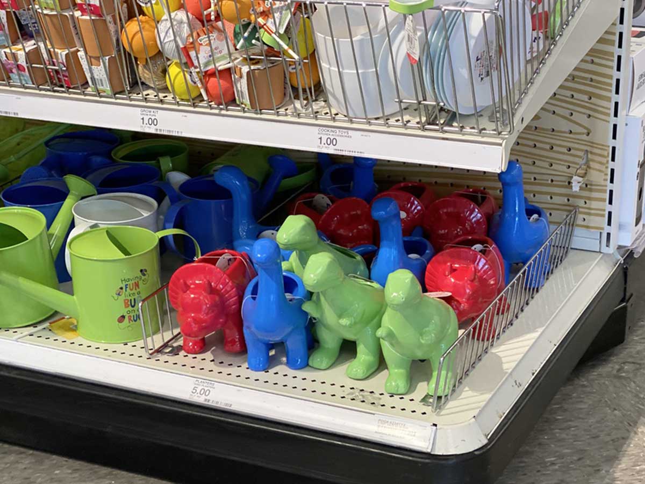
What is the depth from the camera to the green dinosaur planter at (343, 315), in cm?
134.1
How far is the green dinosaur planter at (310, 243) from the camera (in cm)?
141.3
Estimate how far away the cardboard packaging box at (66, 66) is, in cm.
144.9
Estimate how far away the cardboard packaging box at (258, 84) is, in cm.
133.0
